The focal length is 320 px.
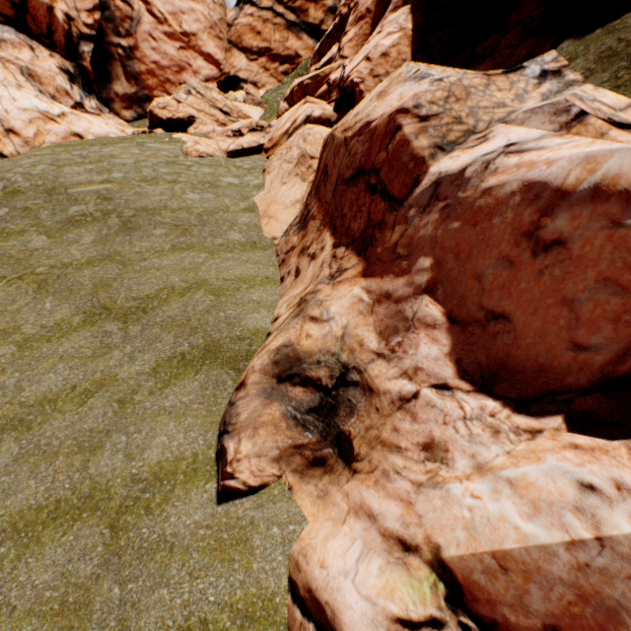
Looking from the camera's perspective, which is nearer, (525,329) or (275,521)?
(525,329)

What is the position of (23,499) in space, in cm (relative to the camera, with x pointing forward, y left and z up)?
(725, 672, -423)

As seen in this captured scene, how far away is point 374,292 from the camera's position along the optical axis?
7.60 metres

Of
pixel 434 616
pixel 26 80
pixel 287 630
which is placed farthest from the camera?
pixel 26 80

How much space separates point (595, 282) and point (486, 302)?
1.55 metres

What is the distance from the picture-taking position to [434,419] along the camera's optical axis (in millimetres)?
5676

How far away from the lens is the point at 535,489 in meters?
4.21

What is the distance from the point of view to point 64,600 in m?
6.00

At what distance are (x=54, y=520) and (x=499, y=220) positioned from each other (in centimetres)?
1082

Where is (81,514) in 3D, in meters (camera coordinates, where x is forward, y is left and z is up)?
(6.93, 5.15, -4.37)

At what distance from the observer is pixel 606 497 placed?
143 inches

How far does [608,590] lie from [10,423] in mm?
12477

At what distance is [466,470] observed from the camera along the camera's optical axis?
501 centimetres

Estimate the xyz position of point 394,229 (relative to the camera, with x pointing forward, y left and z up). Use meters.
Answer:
(7.41, -1.86, 2.03)

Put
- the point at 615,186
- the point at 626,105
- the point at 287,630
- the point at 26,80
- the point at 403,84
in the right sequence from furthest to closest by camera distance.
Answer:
the point at 26,80
the point at 403,84
the point at 626,105
the point at 287,630
the point at 615,186

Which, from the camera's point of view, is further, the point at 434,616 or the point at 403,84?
the point at 403,84

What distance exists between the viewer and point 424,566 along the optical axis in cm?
472

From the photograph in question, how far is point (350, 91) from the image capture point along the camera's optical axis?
1916 cm

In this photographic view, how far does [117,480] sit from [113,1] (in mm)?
45173

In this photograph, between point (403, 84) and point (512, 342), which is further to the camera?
point (403, 84)

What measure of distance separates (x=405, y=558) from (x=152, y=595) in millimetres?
4670

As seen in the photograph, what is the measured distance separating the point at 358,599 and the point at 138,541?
454 centimetres

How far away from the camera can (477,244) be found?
5625mm
